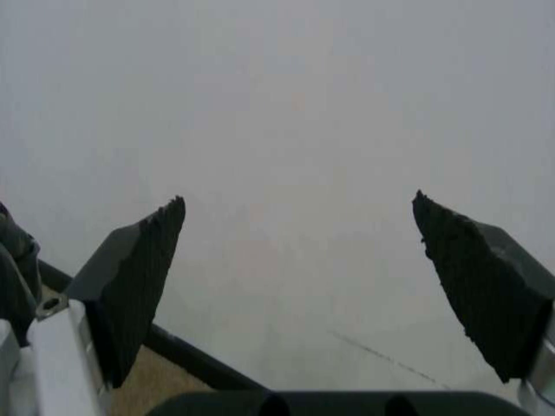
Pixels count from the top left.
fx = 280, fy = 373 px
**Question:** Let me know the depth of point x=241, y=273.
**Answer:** 43.9 cm, roughly.

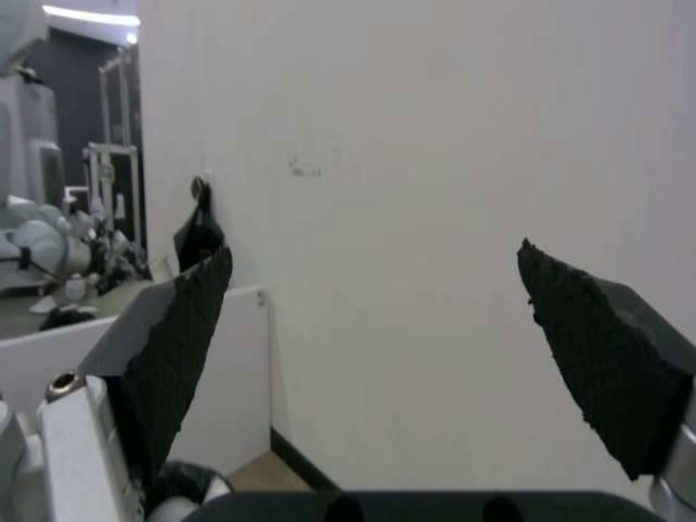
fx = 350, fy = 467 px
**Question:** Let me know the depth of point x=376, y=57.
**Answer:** 71.8 cm, roughly.

